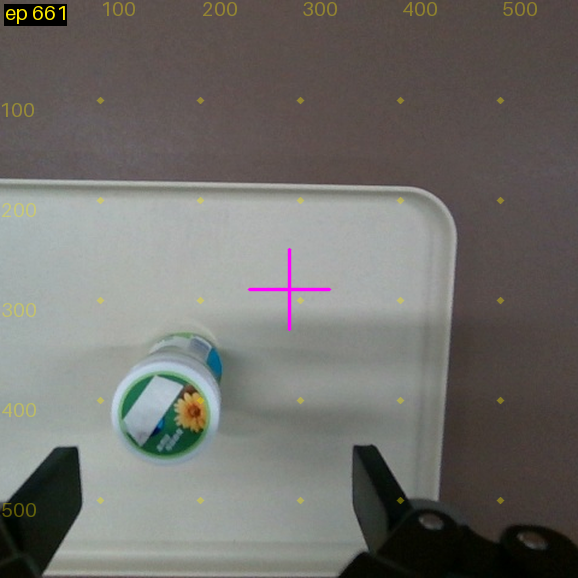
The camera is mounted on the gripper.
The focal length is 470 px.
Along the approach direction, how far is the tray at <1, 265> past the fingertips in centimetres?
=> 15.7
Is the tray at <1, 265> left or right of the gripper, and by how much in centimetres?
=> left 15.4
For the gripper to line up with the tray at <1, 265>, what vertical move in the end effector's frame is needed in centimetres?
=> up 5.0
